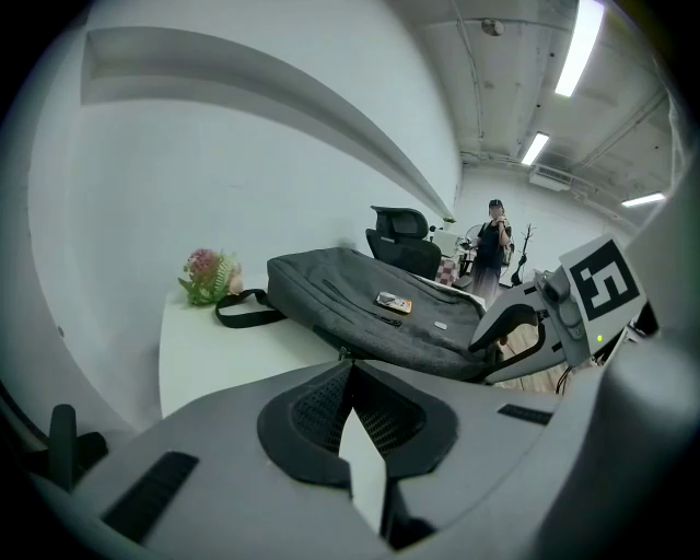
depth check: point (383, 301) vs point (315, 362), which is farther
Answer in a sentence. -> Of point (383, 301) and point (315, 362), the one farther from the camera is point (383, 301).
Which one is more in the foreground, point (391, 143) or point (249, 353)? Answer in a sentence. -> Out of point (391, 143) and point (249, 353), closest to the camera is point (249, 353).
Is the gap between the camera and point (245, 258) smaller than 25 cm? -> nope
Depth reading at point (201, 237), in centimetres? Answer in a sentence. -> Point (201, 237) lies at roughly 43.4 cm from the camera.
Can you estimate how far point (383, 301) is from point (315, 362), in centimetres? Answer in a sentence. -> The distance separating point (315, 362) and point (383, 301) is roughly 17.1 cm.
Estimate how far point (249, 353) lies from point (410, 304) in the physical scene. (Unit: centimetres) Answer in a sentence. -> distance from point (410, 304) to point (249, 353) is roughly 29.9 cm
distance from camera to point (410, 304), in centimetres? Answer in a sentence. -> The depth of point (410, 304) is 32.4 cm.
